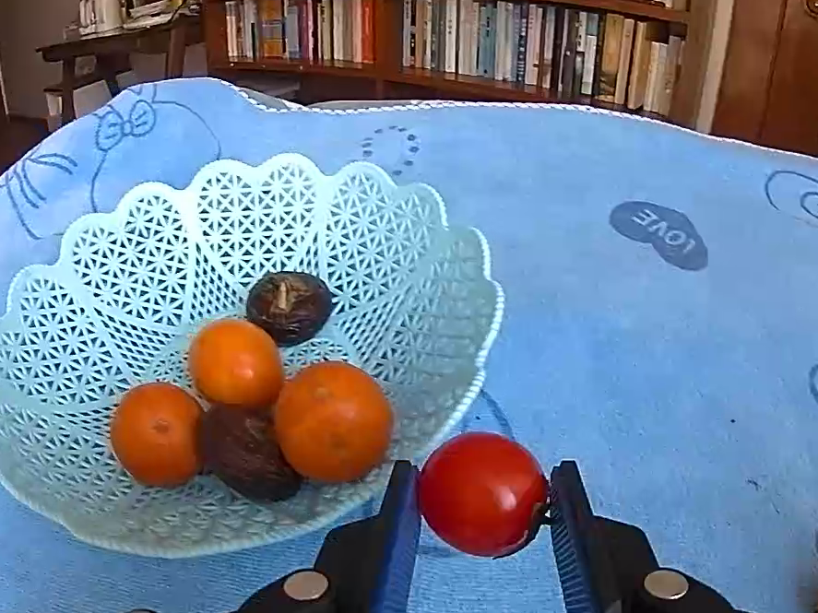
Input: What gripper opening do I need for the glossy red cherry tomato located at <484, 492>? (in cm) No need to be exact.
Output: ~3 cm.
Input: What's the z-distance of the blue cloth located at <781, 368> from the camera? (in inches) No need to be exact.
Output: ~10 in.
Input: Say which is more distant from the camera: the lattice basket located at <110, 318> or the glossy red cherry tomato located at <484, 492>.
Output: The lattice basket.
